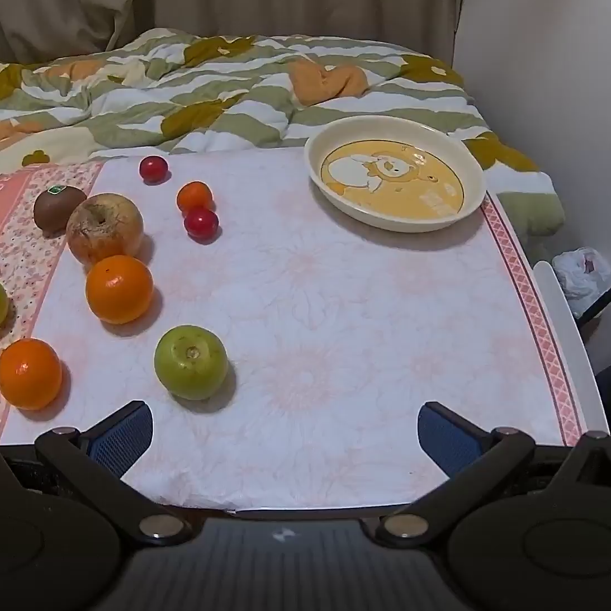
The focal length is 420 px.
If the camera's far clipping plane were pulled steadily inward, which of the green apple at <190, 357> or the small orange fruit at <197, 193> would get clipped first?
the small orange fruit
If the camera moved only as far as the green apple is away, would it still fall short of the small orange fruit at <197, 193>?
yes
